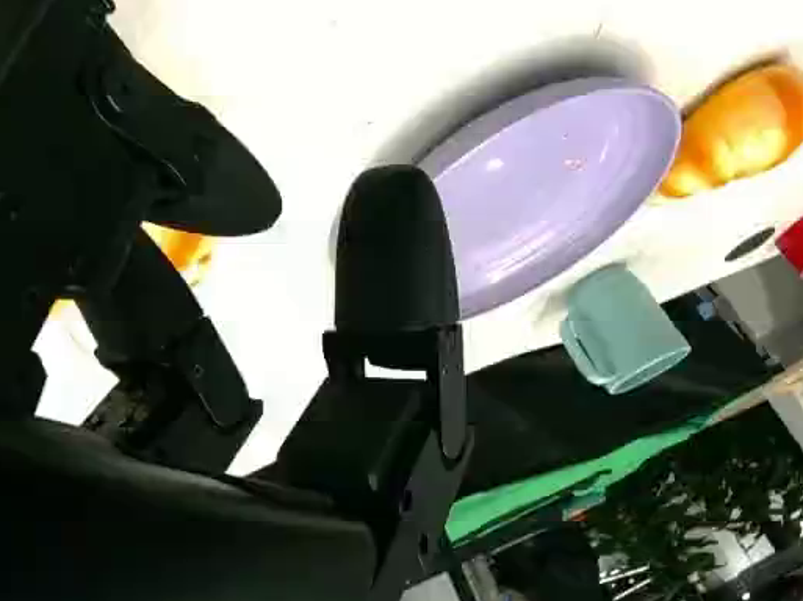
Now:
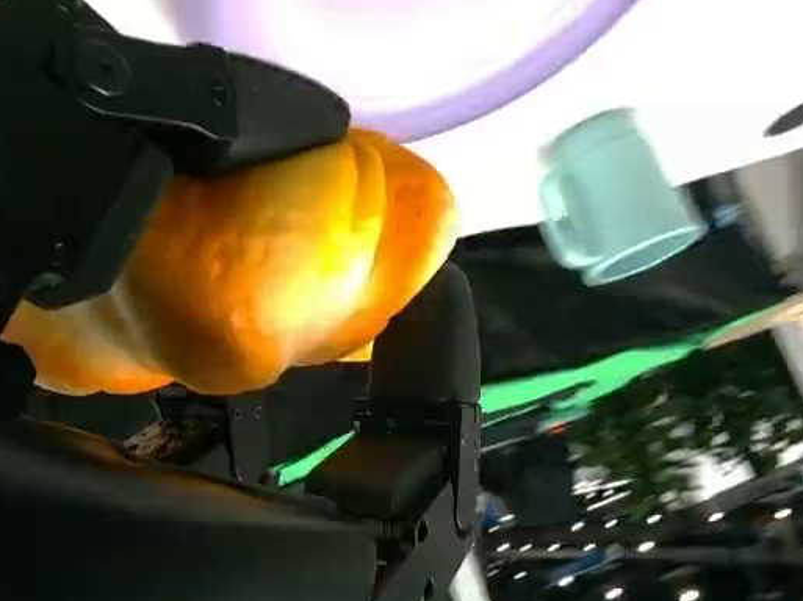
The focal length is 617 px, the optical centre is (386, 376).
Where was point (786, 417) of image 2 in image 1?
[795, 485]
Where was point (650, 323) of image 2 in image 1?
[654, 413]
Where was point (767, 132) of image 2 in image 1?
[728, 258]
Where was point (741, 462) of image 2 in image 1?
[759, 536]
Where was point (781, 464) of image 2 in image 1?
[802, 533]
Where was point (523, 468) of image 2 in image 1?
[545, 563]
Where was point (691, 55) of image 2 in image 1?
[663, 224]
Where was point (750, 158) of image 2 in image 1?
[719, 276]
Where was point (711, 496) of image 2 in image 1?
[736, 575]
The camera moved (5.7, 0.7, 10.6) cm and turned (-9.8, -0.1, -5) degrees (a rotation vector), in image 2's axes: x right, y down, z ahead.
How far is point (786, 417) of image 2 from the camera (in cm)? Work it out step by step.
Match in image 1: (795, 485)
Lens distortion: small
Without the rotation = (795, 485) rotated by (9.8, 0.1, 5) degrees = (782, 413)
Shift in x = 782 - 786 = -4 px, too small to triangulate
Estimated depth ≈ 303.7 cm
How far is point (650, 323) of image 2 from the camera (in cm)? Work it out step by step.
Match in image 1: (654, 413)
Lens distortion: small
Without the rotation = (654, 413) rotated by (9.8, 0.1, 5) degrees = (656, 331)
Shift in y = 331 - 323 = 8 px, too small to triangulate
Estimated depth ≈ 94.0 cm
